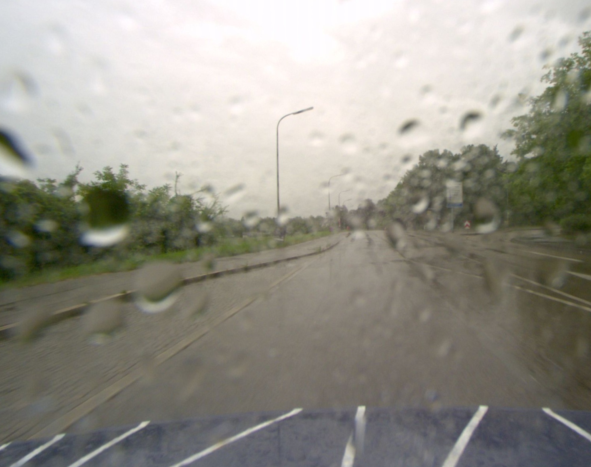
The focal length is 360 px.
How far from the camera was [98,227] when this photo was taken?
57.4 feet

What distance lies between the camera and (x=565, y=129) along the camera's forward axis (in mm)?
20168

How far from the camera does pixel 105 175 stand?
87.9 ft

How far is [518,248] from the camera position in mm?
15374

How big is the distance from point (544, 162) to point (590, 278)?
51.2 feet

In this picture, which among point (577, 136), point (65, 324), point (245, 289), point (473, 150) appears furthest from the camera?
point (473, 150)

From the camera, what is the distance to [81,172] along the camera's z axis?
61.1 feet

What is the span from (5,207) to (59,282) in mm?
4662

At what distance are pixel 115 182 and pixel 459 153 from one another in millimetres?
64564

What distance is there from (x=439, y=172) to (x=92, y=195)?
212 feet

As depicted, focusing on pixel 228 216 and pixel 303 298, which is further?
pixel 228 216

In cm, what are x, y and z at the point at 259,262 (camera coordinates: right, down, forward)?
(-130, 119, 1571)

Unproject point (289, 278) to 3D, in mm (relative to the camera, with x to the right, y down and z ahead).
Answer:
(-58, 1383, 11535)

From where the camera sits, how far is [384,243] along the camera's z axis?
24.0m

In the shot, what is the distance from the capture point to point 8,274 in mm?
14513

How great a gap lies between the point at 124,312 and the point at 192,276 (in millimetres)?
3947

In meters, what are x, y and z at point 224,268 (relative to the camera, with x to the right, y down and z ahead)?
(-2.38, 1.27, 13.86)

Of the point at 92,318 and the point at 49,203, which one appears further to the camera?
the point at 49,203

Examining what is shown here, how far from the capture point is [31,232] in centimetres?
1450

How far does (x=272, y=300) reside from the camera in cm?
832

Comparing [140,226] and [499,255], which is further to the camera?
[140,226]

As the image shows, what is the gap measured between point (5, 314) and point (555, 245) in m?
20.0

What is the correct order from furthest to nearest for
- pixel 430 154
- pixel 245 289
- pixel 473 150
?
1. pixel 430 154
2. pixel 473 150
3. pixel 245 289
